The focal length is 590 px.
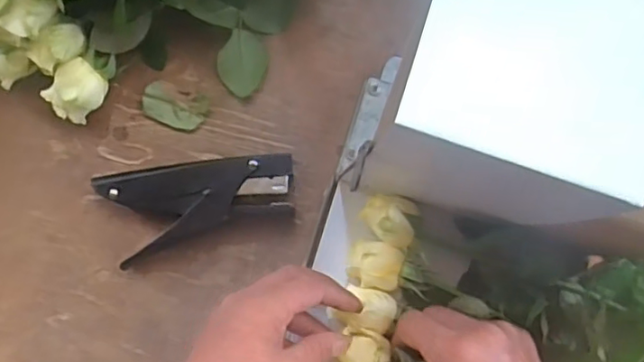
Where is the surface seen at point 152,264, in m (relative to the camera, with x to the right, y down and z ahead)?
(-0.137, 0.069, 0.478)

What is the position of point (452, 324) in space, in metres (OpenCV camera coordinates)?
(0.087, 0.095, 0.384)

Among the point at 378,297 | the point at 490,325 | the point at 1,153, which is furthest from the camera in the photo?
the point at 1,153

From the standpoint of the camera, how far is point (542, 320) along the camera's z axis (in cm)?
41.5

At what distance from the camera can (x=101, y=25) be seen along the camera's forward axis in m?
0.457

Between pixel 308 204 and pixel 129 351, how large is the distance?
0.609 feet

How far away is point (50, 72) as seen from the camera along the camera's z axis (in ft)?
1.496

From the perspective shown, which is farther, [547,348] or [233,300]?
[547,348]

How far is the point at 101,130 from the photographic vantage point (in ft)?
1.585

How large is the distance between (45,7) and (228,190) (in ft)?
0.592

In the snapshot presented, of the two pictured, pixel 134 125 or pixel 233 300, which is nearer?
pixel 233 300

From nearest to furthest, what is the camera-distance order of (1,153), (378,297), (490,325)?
1. (490,325)
2. (378,297)
3. (1,153)

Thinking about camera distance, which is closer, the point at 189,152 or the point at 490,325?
the point at 490,325

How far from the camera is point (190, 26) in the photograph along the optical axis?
1.591ft

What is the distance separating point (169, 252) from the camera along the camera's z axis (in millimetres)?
479

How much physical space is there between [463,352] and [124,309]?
274 mm

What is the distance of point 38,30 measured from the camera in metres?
0.427

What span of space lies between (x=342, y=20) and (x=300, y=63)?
1.90 inches

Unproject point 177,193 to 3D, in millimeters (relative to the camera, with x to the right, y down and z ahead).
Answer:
(-113, 10, 461)

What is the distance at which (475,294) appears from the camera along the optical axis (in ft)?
1.485

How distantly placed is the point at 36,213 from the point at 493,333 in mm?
362

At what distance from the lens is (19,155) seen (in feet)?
1.550
